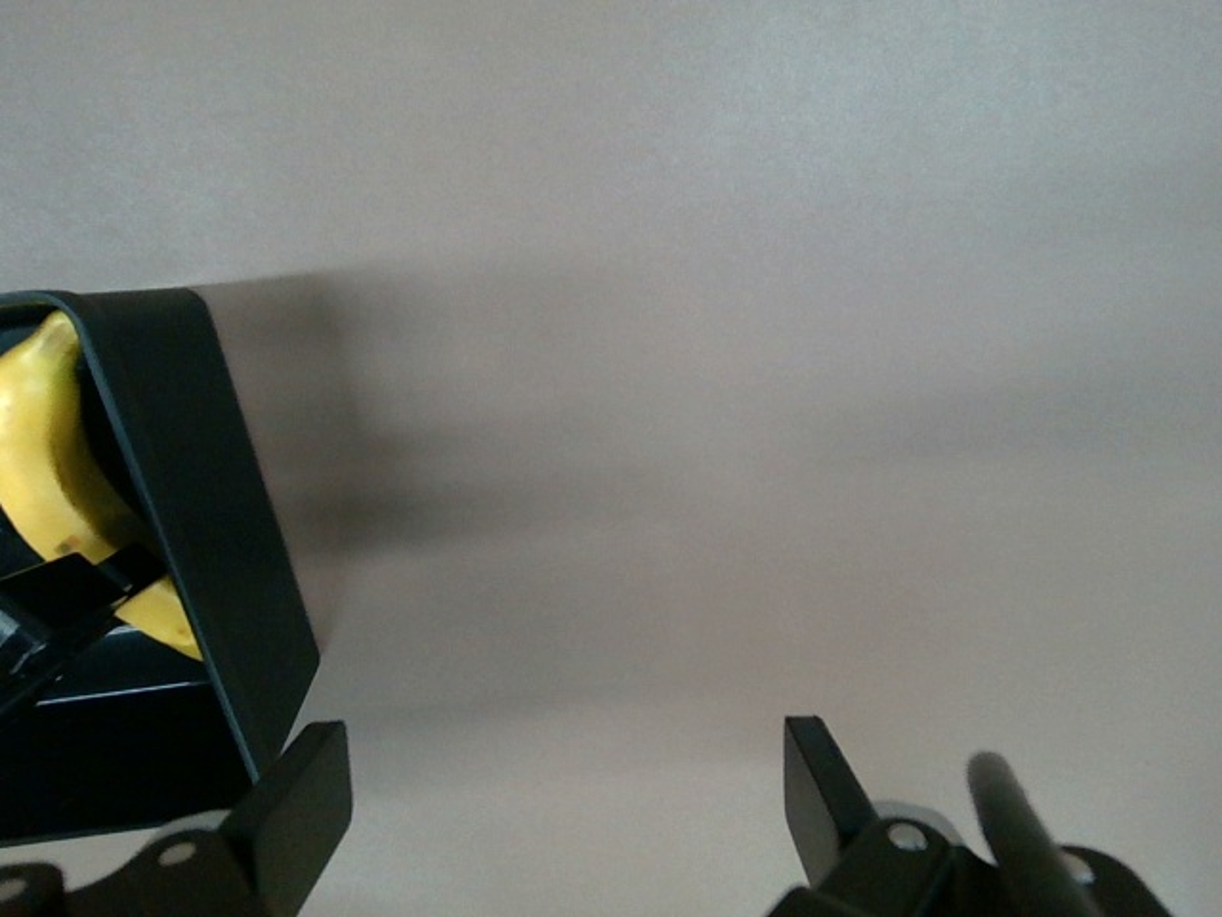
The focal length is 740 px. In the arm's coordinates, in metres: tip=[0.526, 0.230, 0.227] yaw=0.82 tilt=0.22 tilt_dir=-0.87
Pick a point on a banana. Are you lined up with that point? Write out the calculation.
Banana: pixel (62, 505)
Going straight down, the gripper lands at: (601, 430)
Gap right in the picture ≈ -0.224 m
Gap up in the picture ≈ -0.004 m
Picture right, in the arm's axes = (cos(yaw), sin(yaw)) = (cos(0.82), sin(0.82)) = (0.682, 0.731)
Picture up, in the arm's axes = (-sin(yaw), cos(yaw)) = (-0.731, 0.682)
Move = gap right · picture right + gap up · picture up = -0.224 · (0.682, 0.731) + (-0.004) · (-0.731, 0.682) = (-0.150, -0.166) m
Goal = tip + move = (0.526, 0.230) + (-0.150, -0.166) = (0.376, 0.064) m
Length of the move = √((-0.150)² + (-0.166)²) = 0.224 m
Lined up (within 0.02 m)? 0.224 ≥ 0.02, so no
